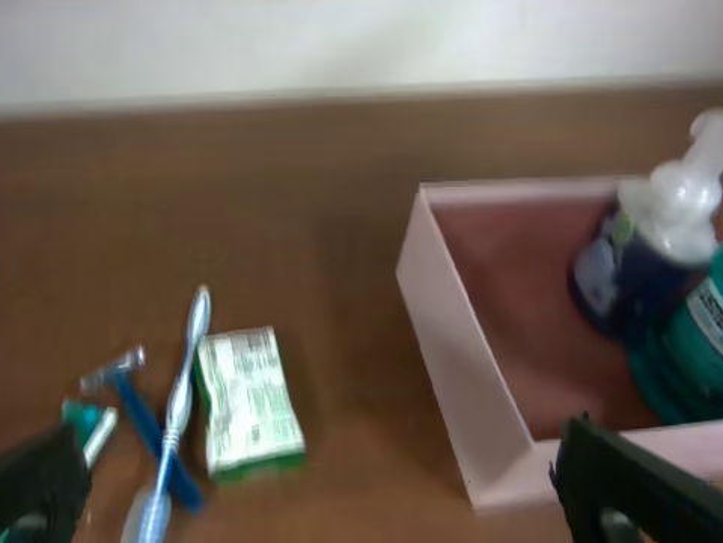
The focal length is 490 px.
Operator: How much reach is still needed along the approach axis to get level with the toothbrush at pixel (201, 299)? A rough figure will do.
Robot: ~25 cm
Operator: left/right distance from the fingertips to the toothbrush at pixel (201, 299)
A rough figure will do.
Robot: left 10 cm
